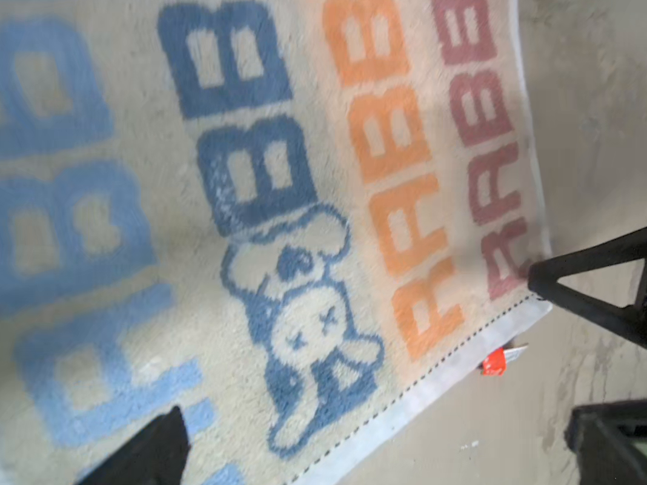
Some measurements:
Seen through the front of a slide of this image, which side holds the cloth near (179, 156), right or left? Answer in JSON. -> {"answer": "left"}
Going to the red tag near (494, 363) and then back again, does the gripper move leftward first, in the camera's view? Answer in JSON. -> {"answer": "no"}
